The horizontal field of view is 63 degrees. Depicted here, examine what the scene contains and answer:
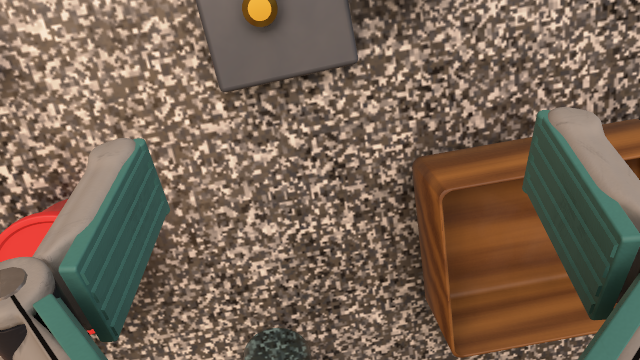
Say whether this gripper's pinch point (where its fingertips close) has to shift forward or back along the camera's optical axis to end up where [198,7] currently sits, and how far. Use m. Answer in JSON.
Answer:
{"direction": "forward", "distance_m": 0.277}

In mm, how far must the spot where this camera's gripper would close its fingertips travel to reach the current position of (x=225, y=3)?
317

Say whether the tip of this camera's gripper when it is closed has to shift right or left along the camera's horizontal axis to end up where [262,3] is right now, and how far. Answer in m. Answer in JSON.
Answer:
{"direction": "left", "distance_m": 0.049}

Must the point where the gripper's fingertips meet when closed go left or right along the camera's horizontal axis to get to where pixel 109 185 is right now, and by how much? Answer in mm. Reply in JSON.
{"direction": "left", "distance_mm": 52}

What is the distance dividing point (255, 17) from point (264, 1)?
14mm

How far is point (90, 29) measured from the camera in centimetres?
42.4

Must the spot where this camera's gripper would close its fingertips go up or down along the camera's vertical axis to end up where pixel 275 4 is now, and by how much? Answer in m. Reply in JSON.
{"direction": "up", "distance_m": 0.131}

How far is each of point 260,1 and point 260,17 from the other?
0.01 metres

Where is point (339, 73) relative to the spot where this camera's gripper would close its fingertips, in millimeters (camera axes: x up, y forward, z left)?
(87, 315, -12)

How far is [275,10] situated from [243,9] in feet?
0.08

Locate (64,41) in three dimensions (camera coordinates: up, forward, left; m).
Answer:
(0.113, 0.425, 0.209)

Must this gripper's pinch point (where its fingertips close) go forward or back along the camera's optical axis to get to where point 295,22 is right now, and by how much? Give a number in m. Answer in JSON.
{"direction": "forward", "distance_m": 0.284}

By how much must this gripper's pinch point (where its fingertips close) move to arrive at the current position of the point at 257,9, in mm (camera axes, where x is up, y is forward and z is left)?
(126, 262, 53)

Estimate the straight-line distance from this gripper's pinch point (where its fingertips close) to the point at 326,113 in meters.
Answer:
0.33

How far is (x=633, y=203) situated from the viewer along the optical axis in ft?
0.32

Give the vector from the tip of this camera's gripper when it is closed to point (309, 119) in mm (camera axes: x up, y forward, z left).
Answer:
(49, 326, 14)

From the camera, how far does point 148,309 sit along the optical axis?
514mm

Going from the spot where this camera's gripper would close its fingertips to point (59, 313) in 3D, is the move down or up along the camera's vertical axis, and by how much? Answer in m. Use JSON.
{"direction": "down", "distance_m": 0.028}

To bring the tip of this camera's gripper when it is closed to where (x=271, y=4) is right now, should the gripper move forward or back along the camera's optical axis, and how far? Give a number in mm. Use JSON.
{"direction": "forward", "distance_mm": 262}

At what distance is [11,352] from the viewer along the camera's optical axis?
0.313 feet
